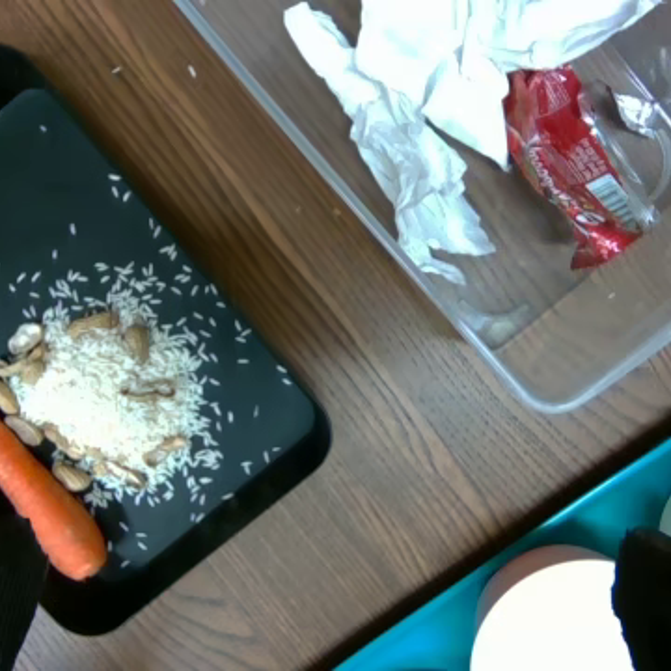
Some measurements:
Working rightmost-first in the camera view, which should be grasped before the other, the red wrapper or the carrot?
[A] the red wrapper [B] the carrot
[A] the red wrapper
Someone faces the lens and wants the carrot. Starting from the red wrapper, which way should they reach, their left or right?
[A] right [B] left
[A] right
